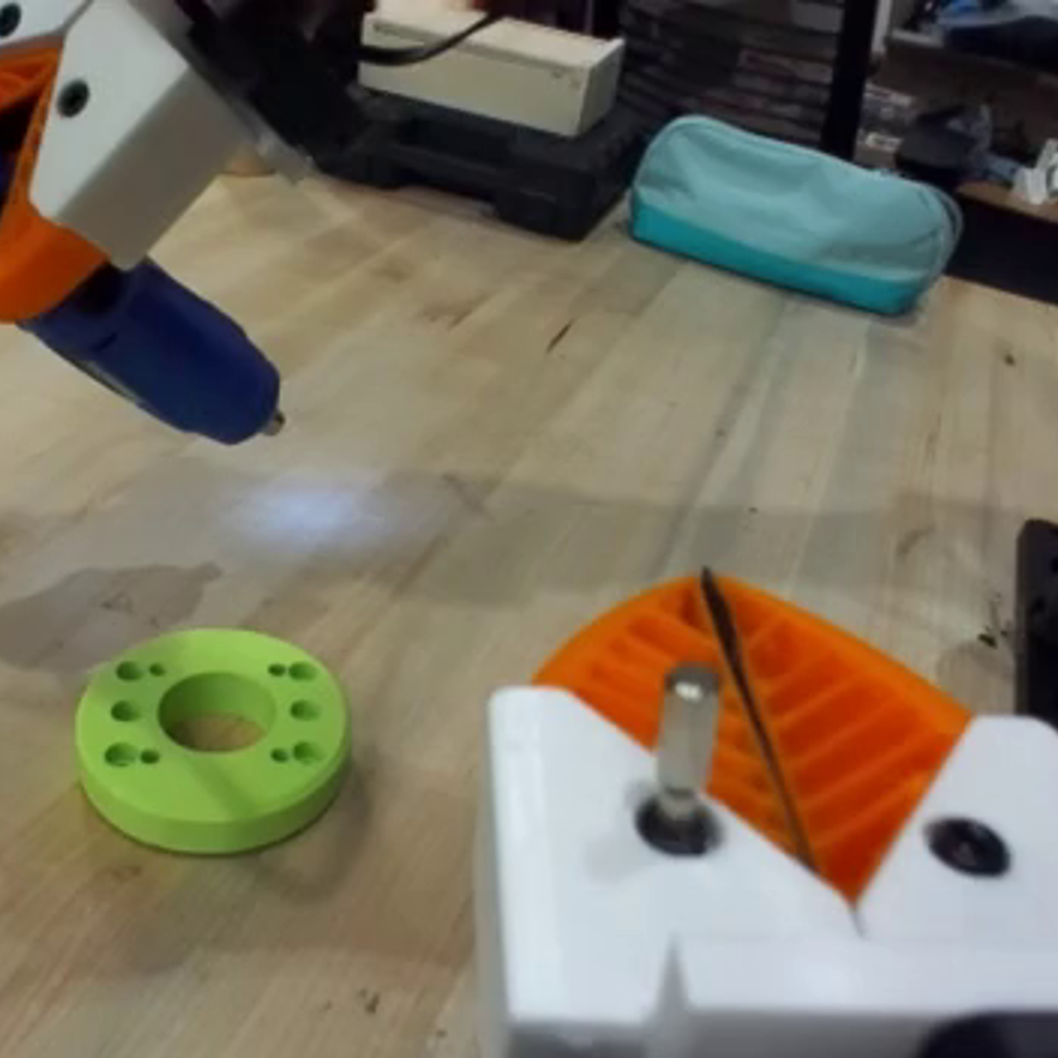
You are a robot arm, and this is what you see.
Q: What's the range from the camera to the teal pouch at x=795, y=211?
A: 80.1cm.
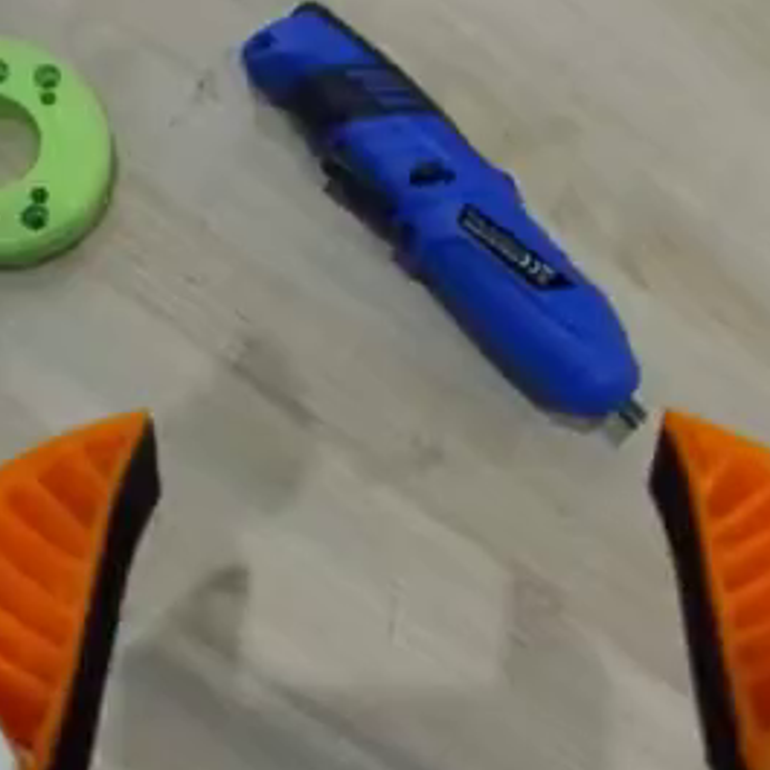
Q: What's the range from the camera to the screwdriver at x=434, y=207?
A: 40.5cm.
